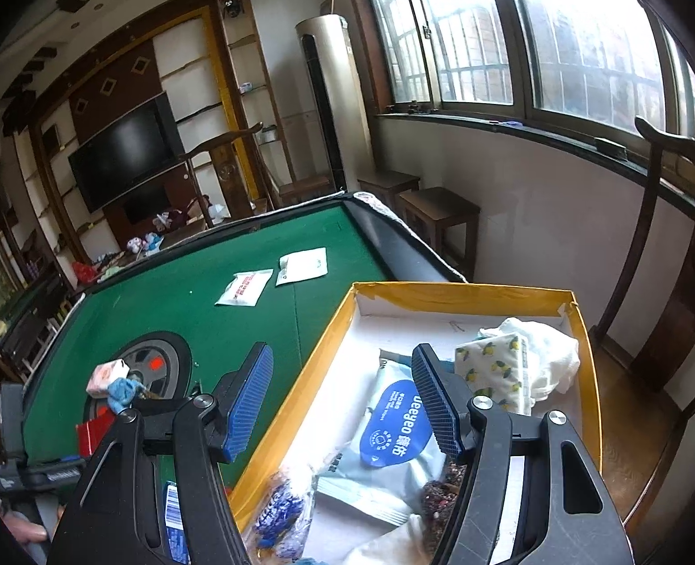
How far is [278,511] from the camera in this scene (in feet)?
0.40

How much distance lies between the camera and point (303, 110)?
1.89 metres

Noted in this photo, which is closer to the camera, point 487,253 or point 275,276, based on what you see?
point 275,276

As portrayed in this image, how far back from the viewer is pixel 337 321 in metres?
0.26

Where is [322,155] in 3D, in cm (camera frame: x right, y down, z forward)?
(-20.3, -104.8, 210.4)

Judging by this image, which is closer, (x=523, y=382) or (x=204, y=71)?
(x=523, y=382)

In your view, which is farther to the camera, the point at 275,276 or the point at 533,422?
the point at 275,276

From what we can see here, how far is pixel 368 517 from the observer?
0.13m

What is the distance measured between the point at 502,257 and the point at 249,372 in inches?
47.43

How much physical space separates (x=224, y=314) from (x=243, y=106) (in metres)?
2.10

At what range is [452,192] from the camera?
131.4cm

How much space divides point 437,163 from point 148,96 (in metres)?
2.35

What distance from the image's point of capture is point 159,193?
6.491ft

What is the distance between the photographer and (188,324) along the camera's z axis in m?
0.36

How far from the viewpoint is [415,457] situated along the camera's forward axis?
0.15 m

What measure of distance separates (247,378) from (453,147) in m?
1.35

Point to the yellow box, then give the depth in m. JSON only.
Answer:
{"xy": [326, 343], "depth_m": 0.241}

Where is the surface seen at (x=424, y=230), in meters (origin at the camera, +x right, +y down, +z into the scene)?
(0.397, -0.264, 1.361)
